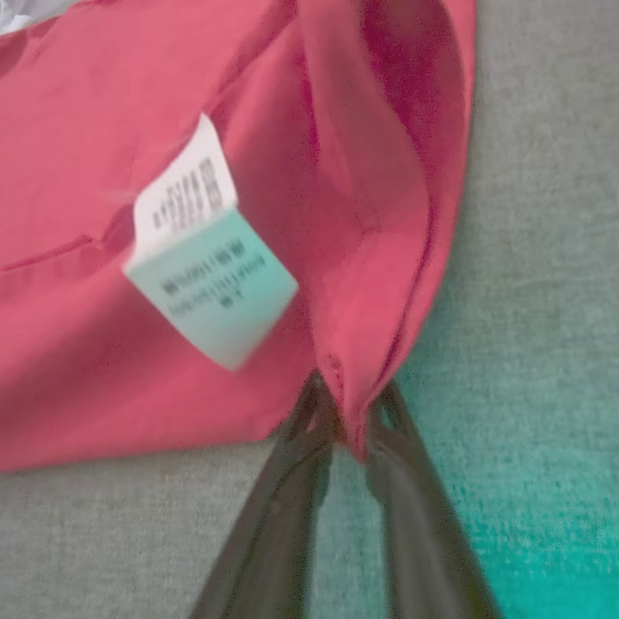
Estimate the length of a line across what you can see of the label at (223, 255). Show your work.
Physical size ≈ 4.1 cm
Endpoints: (152, 183), (282, 314)
Size in the image = √((282 - 152)² + (314 - 183)²) = 185 px
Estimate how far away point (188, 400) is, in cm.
10.9
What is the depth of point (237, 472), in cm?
10.6
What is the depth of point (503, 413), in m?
0.093
